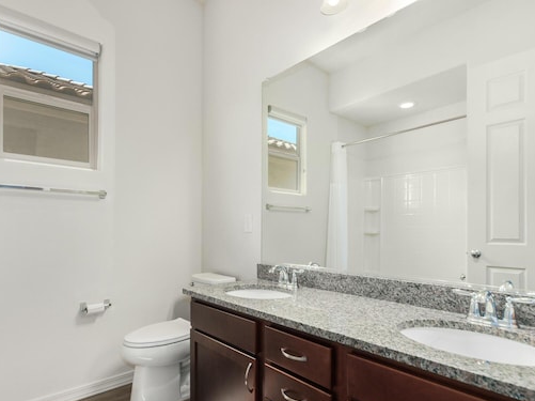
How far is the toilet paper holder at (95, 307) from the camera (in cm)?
210.0
